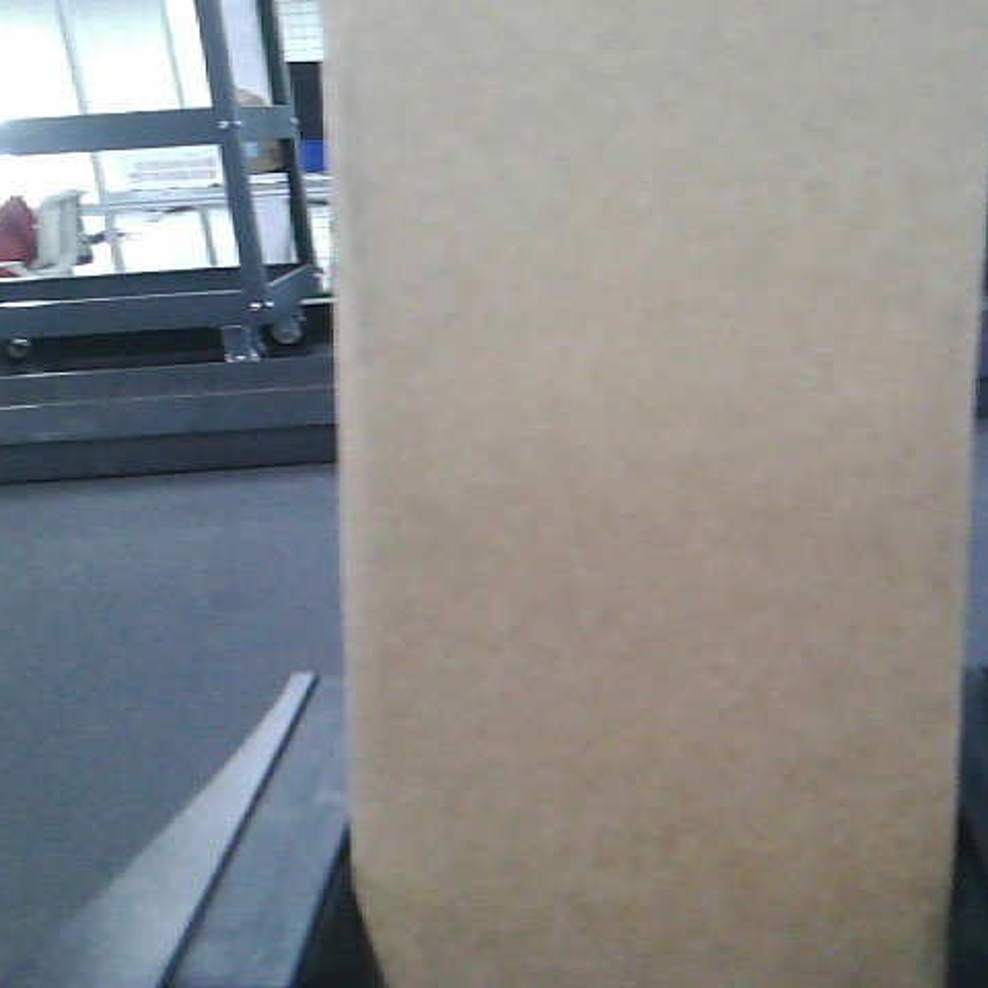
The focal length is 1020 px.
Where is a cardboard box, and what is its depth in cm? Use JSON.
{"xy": [657, 474], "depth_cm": 7.6}
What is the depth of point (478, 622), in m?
0.08
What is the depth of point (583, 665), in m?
0.08
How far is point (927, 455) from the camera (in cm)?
8.1
